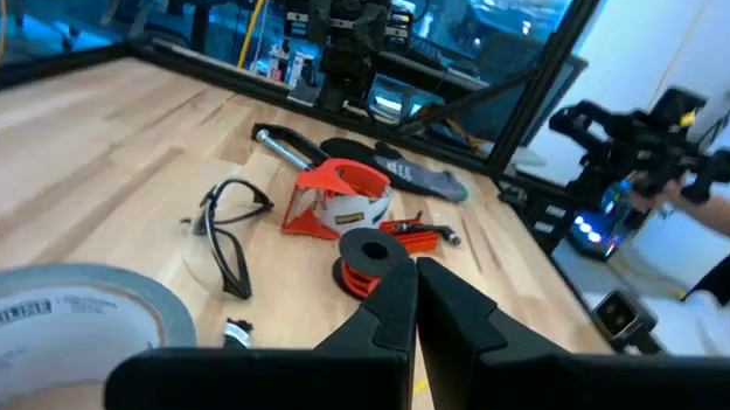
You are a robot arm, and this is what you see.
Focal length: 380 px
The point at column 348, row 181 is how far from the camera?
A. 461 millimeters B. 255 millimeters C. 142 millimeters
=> A.
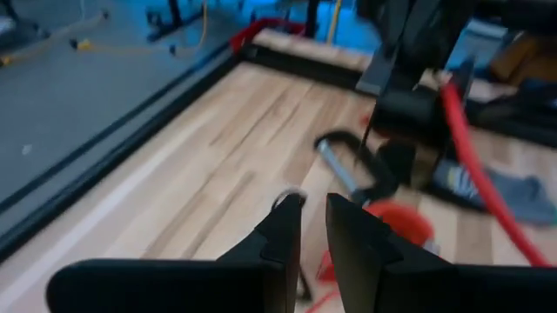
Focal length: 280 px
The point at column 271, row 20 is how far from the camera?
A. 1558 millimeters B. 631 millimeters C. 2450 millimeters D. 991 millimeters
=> C.
